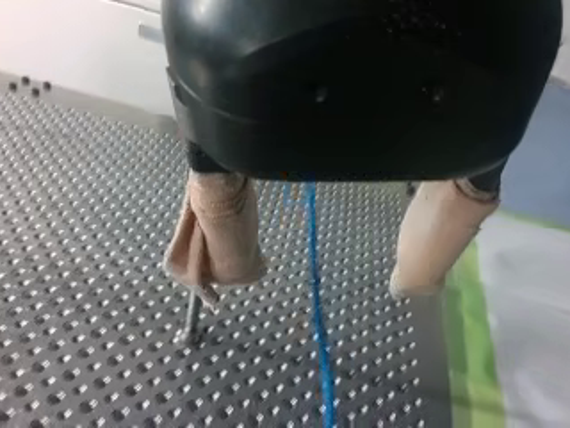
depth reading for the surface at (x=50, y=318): 38.6 centimeters.
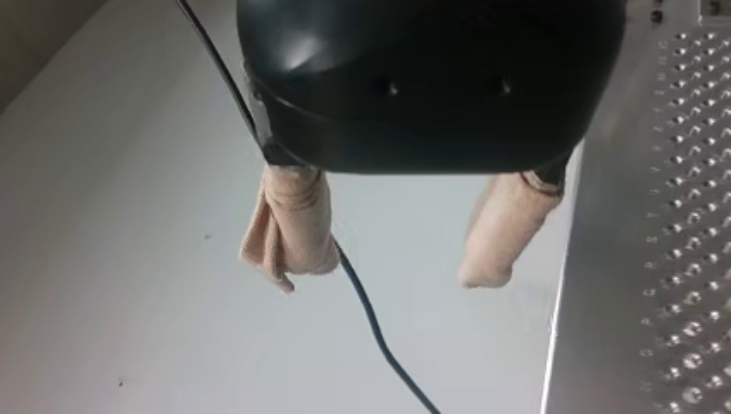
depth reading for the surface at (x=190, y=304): 125.6 centimeters.
